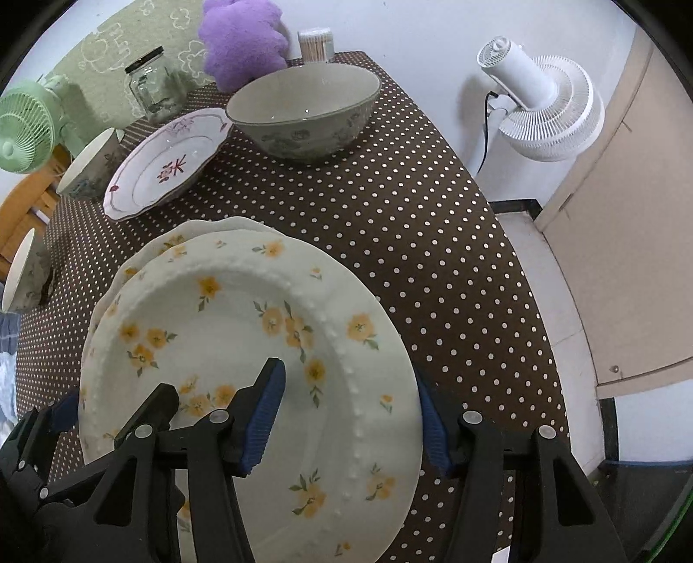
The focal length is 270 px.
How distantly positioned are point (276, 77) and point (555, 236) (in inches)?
49.14

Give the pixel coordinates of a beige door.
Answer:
[627,238]

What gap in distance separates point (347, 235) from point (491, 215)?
0.120 metres

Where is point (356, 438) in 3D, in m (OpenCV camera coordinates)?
(0.004, 0.052, 0.088)

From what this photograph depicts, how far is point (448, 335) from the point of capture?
0.154m

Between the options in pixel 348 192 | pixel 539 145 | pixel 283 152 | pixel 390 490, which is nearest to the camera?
pixel 390 490

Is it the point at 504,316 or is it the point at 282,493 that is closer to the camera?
the point at 282,493

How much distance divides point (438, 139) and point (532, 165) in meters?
0.876

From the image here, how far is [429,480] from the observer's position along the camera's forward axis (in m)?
0.122

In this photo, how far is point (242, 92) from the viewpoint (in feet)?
0.560

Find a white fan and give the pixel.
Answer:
[541,100]

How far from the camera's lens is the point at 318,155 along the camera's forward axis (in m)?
0.184

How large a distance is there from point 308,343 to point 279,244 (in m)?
0.052

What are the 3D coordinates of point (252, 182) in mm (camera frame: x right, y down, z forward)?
(-82, -102, 213)

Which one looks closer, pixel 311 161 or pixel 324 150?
pixel 324 150

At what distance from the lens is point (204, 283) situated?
13.3 cm

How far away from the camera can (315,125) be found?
0.145 metres

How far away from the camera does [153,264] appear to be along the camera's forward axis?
0.133m

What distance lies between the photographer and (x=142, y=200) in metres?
0.216
